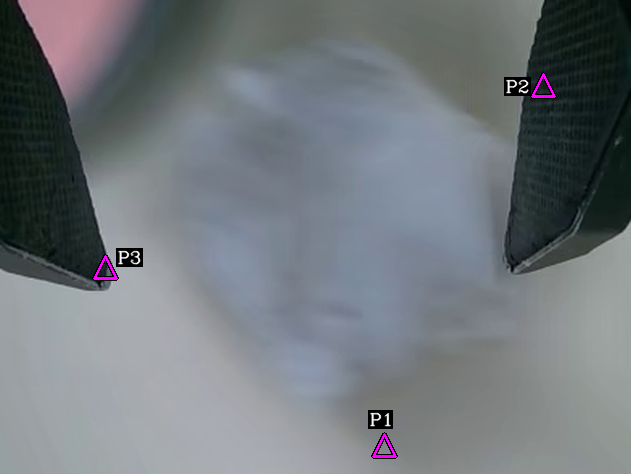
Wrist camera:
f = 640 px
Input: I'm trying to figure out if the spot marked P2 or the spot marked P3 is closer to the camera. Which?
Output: the spot marked P2
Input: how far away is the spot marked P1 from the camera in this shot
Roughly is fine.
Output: 0.17 m
